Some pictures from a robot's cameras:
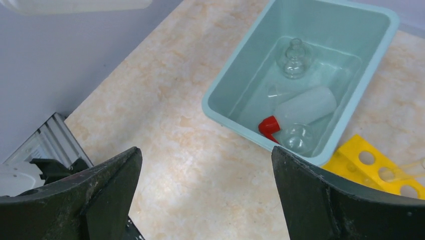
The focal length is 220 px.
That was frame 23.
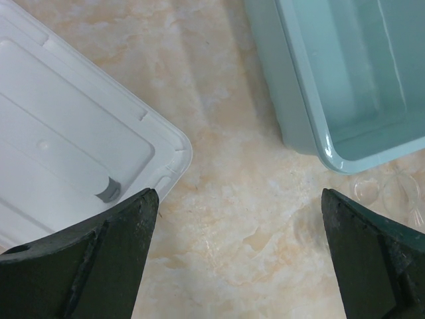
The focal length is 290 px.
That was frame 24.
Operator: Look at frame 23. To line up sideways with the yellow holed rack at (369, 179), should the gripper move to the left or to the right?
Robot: Right
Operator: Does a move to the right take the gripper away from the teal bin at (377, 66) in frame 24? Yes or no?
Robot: No
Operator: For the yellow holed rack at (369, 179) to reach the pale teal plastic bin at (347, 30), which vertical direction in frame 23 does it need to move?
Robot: Up
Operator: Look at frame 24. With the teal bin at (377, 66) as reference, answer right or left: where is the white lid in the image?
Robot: Left
